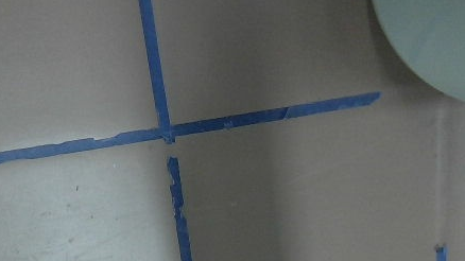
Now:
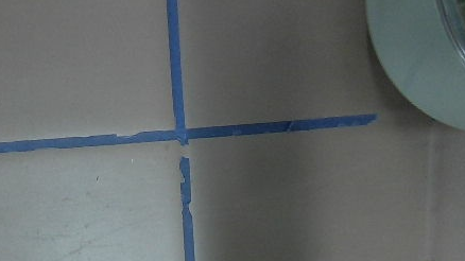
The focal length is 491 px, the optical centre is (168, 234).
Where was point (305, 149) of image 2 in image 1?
[304, 136]
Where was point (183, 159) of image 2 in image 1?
[170, 159]
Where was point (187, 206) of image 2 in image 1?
[179, 209]
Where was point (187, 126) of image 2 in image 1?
[172, 123]
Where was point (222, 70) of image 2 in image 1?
[207, 55]
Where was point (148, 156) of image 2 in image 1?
[131, 159]
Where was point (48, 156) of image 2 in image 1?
[19, 168]
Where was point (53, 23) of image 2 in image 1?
[7, 15]
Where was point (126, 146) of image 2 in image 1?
[106, 150]
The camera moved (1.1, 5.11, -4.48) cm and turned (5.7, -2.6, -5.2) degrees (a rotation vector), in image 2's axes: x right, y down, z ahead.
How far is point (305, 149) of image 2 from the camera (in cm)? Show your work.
Match in image 1: (304, 136)
Lens distortion: small
Without the rotation = (304, 136) rotated by (-5.7, 2.6, 5.2) degrees = (332, 199)
Shift in y = 199 − 149 = 50 px
Pixels from centre = 199 − 234 = -35 px
Depth = (focal length × move down − pixels from centre × move ahead) ÷ shift = (491 × 5.11 − (-35) × (-4.48)) ÷ 50 = (2509.01 − 156.8) ÷ 50 = 2352.21 ÷ 50 = 47.0 cm
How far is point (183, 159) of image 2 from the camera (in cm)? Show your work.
Match in image 1: (170, 159)
Lens distortion: small
Without the rotation = (170, 159) rotated by (-5.7, 2.6, 5.2) degrees = (197, 210)
Shift in y = 210 − 159 = 51 px
Pixels from centre = 210 − 234 = -24 px
Depth = (focal length × move down − pixels from centre × move ahead) ÷ shift = (491 × 5.11 − (-24) × (-4.48)) ÷ 51 = (2509.01 − 107.52) ÷ 51 = 2401.49 ÷ 51 = 47.1 cm
